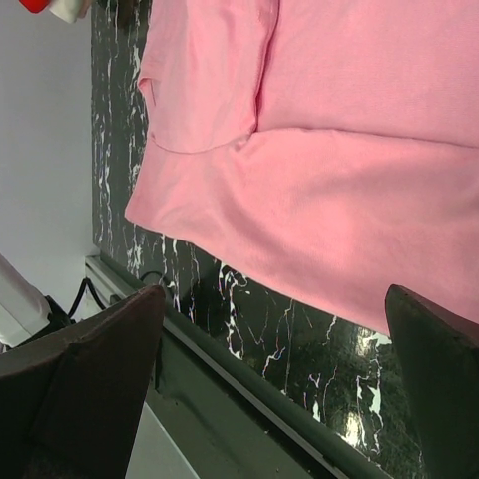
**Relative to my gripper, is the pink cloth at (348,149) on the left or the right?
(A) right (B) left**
(A) right

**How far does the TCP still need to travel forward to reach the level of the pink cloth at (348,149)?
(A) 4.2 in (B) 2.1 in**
(A) 4.2 in

